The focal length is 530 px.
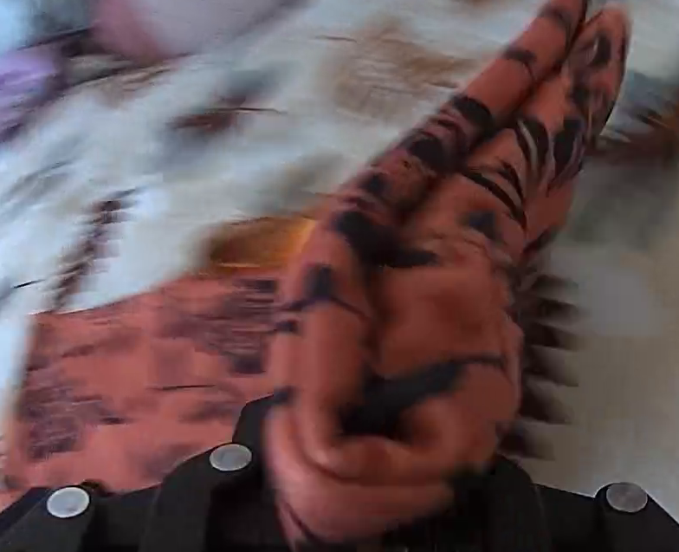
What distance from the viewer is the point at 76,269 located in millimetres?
447

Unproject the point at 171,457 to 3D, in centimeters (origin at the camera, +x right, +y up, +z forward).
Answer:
(-9.3, -10.4, 27.6)

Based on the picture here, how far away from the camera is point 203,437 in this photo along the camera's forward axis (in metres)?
0.275

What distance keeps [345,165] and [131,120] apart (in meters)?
0.319

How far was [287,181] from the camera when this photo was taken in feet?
1.285

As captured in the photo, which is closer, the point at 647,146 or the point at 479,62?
the point at 647,146

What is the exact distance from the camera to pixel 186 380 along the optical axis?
0.302 m

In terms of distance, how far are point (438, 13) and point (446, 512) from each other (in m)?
0.456

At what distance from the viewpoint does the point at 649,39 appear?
12.25 inches

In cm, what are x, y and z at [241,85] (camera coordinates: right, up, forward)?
(-9.8, 18.8, 49.8)

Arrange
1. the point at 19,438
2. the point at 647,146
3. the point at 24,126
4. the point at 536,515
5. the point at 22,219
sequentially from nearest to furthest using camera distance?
the point at 536,515
the point at 647,146
the point at 19,438
the point at 22,219
the point at 24,126

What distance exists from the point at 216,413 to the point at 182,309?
0.087 m

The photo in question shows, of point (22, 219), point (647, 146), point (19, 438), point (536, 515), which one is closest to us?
point (536, 515)

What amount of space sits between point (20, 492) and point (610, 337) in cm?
37.9

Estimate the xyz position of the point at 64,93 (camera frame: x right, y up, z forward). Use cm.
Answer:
(-38.4, 24.3, 63.5)

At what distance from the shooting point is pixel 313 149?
399 mm

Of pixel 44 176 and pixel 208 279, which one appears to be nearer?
pixel 208 279

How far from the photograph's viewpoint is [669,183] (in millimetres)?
259

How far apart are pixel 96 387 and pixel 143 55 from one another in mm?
477

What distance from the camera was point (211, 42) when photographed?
593mm

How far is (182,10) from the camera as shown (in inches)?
22.69

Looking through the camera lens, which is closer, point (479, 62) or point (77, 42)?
point (479, 62)
